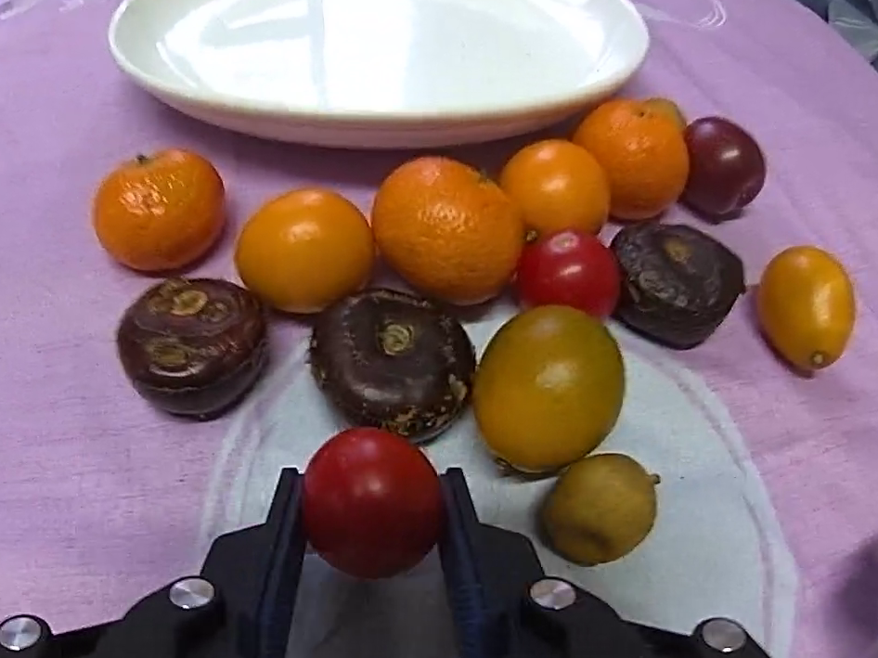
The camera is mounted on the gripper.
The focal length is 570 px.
* **camera depth of the white plate at (378, 23):** 10.2 inches
* **width of the tomato at (372, 500) in scene:** 1.1 inches
* **the mandarins at (159, 209) camera distance:** 6.2 inches
* **depth at the tomato at (372, 500):** 4.1 inches
